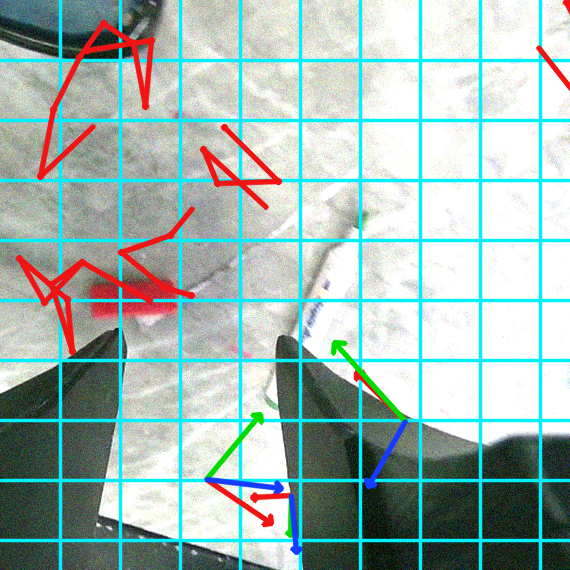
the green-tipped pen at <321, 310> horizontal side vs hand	right
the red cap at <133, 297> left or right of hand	left
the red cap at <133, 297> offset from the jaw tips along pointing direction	2.2 cm
